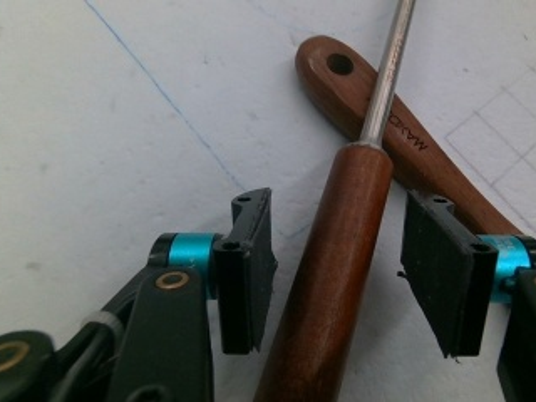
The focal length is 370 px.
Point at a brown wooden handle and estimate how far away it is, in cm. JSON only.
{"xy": [302, 377], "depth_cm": 7.4}
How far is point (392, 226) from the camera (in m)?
0.120
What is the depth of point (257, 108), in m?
0.130
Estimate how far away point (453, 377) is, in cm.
10.5
